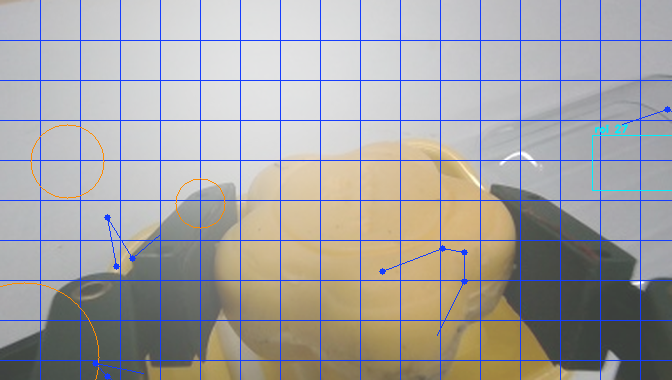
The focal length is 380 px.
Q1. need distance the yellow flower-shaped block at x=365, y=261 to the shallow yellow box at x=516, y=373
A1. 76 mm

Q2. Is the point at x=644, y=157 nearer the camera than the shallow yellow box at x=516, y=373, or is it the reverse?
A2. The shallow yellow box at x=516, y=373

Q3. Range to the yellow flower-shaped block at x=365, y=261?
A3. 66 mm

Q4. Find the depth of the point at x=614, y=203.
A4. 181 mm

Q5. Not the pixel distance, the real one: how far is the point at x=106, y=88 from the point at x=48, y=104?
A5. 28 mm

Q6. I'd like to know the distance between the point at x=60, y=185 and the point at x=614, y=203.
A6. 253 mm

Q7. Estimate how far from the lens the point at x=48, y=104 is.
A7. 185 mm

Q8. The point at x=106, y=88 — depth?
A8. 193 mm

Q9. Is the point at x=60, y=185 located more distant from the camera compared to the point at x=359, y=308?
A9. Yes

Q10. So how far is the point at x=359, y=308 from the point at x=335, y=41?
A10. 195 mm

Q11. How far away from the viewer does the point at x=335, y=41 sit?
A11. 225 mm

